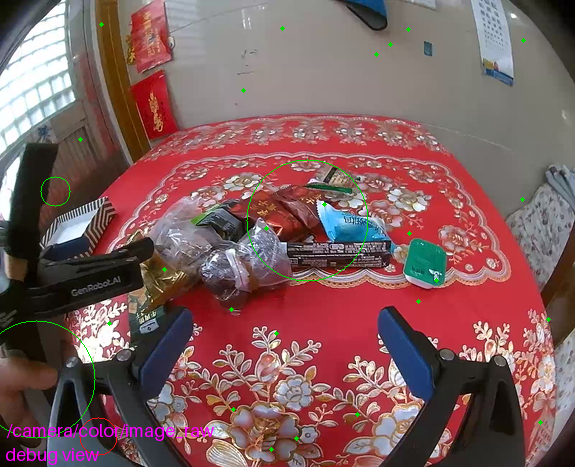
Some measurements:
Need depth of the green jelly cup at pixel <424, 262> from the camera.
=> 17.9 centimeters.
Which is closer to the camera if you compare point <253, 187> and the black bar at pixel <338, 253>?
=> The black bar at pixel <338, 253>.
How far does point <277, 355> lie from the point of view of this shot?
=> 15.6 centimeters.
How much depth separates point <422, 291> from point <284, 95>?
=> 38.5 centimeters.
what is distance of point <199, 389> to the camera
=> 13.8 centimeters.
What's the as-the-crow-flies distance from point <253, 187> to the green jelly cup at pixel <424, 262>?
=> 24.9 centimeters.
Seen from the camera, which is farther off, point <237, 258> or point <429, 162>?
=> Point <429, 162>.
